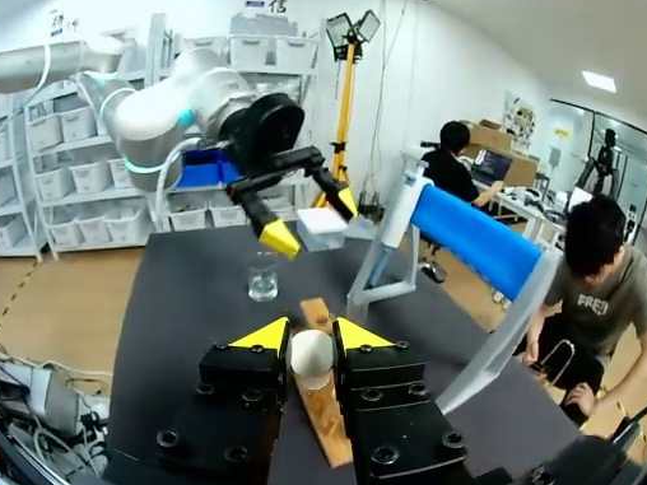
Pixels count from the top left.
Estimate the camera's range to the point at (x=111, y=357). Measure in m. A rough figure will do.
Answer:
about 1.00m
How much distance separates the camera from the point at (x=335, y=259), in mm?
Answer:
about 680mm
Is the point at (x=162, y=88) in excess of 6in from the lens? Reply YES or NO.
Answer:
YES
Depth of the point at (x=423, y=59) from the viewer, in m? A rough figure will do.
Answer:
about 2.33m
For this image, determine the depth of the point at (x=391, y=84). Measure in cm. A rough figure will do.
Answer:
about 238cm
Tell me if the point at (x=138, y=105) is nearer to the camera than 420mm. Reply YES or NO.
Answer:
YES
